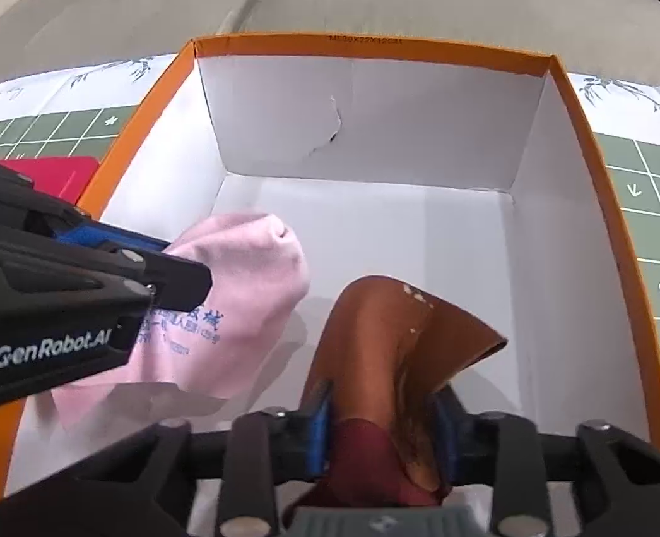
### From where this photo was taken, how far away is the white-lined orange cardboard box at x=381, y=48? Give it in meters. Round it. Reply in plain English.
From the viewpoint of this photo, the white-lined orange cardboard box at x=381, y=48 is 0.24 meters away.

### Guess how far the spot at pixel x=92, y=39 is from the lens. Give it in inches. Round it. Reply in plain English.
The spot at pixel x=92, y=39 has a depth from the camera of 21 inches.

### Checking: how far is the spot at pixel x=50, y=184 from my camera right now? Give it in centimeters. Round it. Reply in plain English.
Measured from the camera, the spot at pixel x=50, y=184 is 18 centimeters away.

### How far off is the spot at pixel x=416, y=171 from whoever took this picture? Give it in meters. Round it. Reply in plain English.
The spot at pixel x=416, y=171 sits 0.31 meters from the camera.

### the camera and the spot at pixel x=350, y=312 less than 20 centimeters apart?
Yep.

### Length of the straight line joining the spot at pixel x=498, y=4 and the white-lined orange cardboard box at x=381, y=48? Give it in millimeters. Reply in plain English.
Measured point to point, the spot at pixel x=498, y=4 and the white-lined orange cardboard box at x=381, y=48 are 392 millimeters apart.

